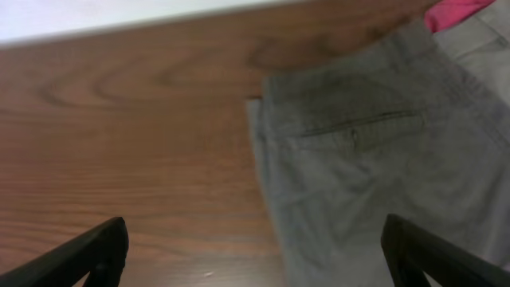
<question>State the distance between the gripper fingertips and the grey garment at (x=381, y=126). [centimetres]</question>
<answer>25.2 centimetres.</answer>
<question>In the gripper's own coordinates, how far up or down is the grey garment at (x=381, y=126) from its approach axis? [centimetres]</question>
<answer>3.4 centimetres down.</answer>
